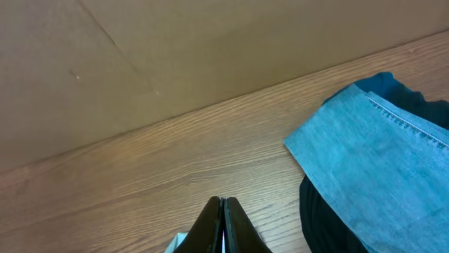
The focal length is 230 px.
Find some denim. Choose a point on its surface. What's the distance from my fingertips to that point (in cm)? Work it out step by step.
Where the fingertips would meet: at (221, 209), depth ≈ 9.5 cm
Denim: at (370, 152), depth ≈ 38.2 cm
Ahead = object depth − fingertip depth = 38.2 − 9.5 = 28.7 cm
Right of the fingertips ≈ 25.0 cm
Down from the fingertips ≈ 1.0 cm
Straight-line distance = √(ahead² + right² + down²) = √(28.7² + 25.0² + 1.0²) = 38.1 cm
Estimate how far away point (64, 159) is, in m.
0.608
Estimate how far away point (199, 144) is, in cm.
52.4
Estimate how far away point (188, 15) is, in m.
0.355
